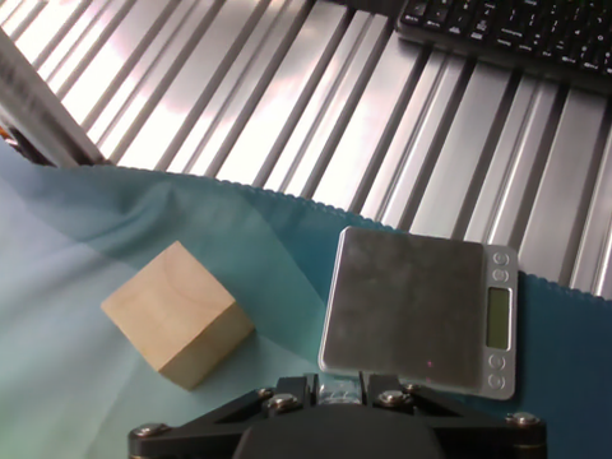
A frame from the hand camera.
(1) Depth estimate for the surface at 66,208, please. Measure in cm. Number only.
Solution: 45.5
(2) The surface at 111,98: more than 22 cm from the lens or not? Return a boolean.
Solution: True
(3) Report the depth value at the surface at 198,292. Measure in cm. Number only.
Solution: 35.7
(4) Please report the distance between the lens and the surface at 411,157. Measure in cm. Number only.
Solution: 45.2
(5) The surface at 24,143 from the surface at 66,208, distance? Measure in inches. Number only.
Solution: 3.1
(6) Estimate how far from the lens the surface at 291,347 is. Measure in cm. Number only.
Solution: 39.3
